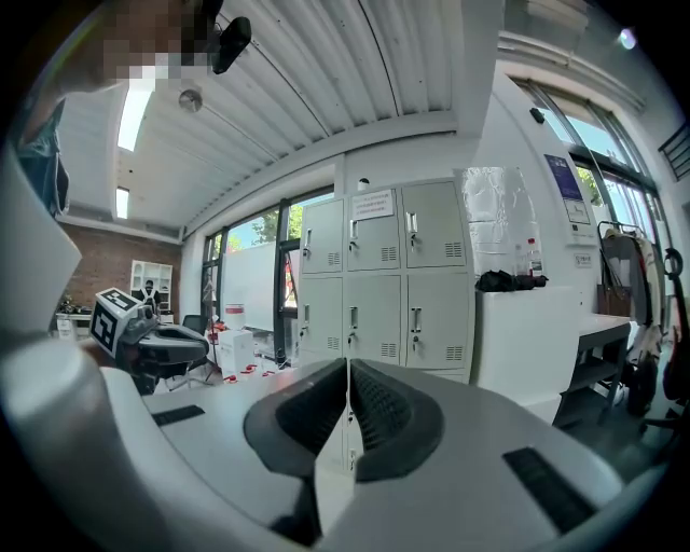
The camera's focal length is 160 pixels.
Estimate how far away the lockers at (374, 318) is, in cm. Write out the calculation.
Actual size ≈ 24.0 cm
Endpoints: (352, 318), (400, 318)
Apparent size = 400 - 352 = 48 px
Depth = focal length × actual size / apparent size = 160 × 24.0 / 48 = 80.0 cm
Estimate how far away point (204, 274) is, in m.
2.972
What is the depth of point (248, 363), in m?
1.525
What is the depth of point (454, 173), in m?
0.752
